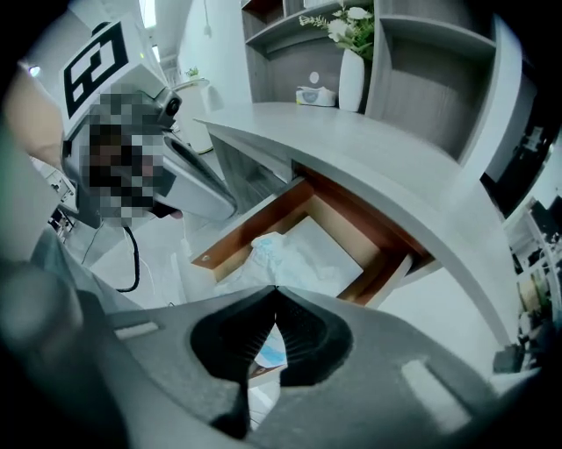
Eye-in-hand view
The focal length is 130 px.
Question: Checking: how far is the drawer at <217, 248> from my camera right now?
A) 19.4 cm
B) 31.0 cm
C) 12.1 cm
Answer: A

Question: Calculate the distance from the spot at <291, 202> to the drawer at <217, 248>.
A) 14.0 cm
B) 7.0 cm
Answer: A

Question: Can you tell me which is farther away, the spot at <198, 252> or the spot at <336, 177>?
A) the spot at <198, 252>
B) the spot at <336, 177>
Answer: A

